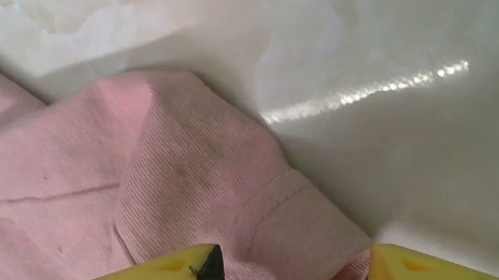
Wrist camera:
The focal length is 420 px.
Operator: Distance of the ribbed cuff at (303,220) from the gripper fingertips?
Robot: Approximately 0.012 meters.
